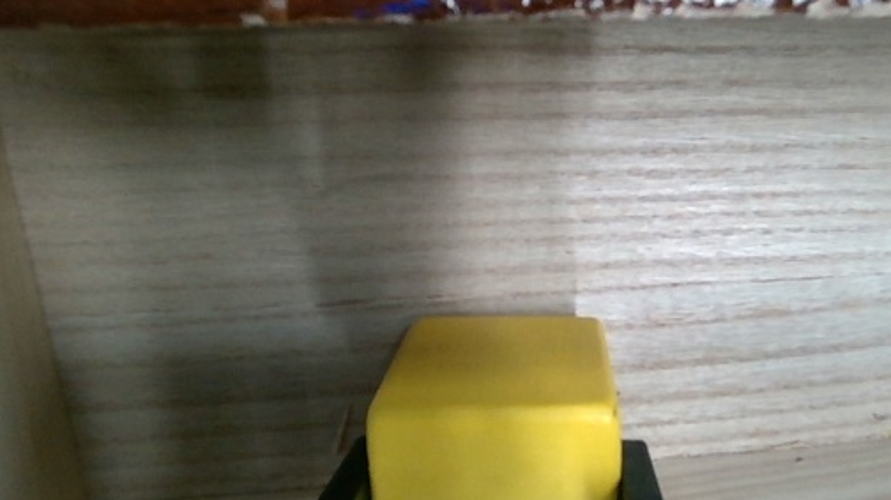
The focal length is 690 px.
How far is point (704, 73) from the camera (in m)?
0.18
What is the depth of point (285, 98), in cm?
17.1
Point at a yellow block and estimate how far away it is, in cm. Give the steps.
Pixel: (494, 430)
Opposite edges: (372, 468), (619, 466)
Size in pixels = √((619 - 372)² + (468 - 466)²) = 247 px
Real size ≈ 4.8 cm
Distance = focal length × real size / size in pixels = 690 × 4.8 / 247 = 13.4 cm
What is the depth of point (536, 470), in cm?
13.3
